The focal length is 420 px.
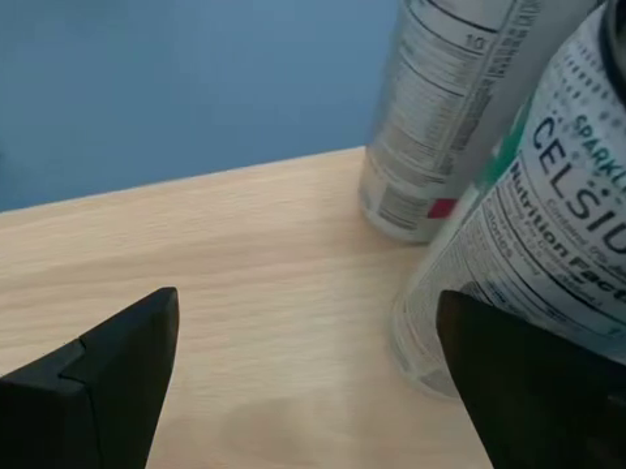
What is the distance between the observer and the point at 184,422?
18.0 cm

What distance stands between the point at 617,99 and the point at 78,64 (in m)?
0.37

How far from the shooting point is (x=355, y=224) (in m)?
0.23

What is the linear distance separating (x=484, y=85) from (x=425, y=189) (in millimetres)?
56

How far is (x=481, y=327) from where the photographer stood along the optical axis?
9.3 centimetres

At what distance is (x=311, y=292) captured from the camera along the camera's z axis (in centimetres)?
20.8

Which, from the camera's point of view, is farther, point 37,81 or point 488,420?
point 37,81

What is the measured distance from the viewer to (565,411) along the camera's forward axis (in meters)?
0.07

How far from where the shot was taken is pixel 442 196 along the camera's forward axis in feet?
0.57

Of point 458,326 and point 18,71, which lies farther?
point 18,71

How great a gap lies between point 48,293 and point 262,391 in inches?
4.68

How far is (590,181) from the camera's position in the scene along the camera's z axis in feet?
0.25

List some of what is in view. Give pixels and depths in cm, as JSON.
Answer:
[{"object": "white can", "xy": [562, 207], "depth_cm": 8.2}]

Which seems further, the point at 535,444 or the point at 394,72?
the point at 394,72

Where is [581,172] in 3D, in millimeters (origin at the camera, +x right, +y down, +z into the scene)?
(46, -11, 77)

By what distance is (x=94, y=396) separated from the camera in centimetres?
6.0

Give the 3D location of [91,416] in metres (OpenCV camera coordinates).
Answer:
(-0.033, 0.027, 0.060)

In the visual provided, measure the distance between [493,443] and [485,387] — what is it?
0.44 inches
